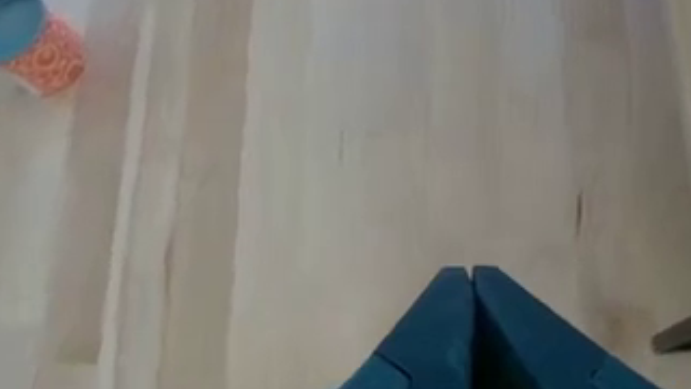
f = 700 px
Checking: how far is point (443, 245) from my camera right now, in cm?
47.2 centimetres.
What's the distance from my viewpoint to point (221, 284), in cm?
49.9 centimetres.
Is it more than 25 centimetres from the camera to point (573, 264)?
Yes.
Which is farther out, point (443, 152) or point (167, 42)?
Point (167, 42).
